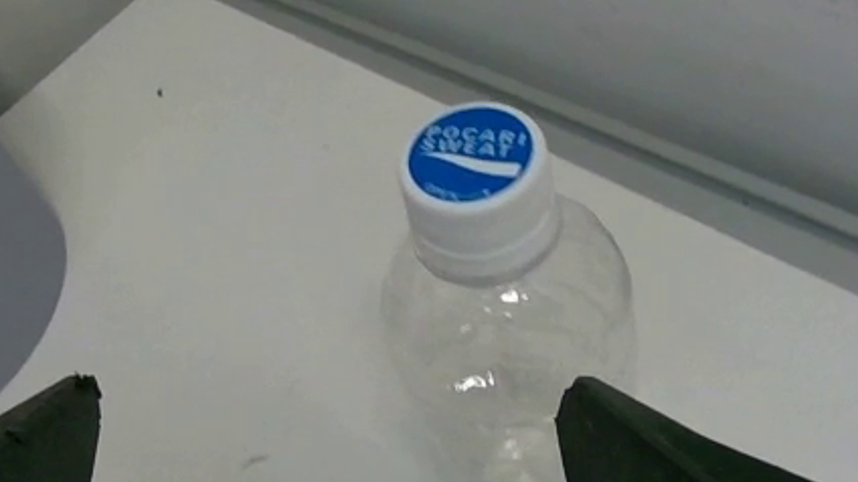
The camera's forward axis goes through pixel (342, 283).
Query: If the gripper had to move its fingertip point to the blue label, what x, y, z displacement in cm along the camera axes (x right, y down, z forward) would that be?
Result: (2.8, -4.7, 0.6)
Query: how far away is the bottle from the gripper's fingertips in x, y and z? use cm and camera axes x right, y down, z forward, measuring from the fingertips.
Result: (3.9, -2.0, 2.4)
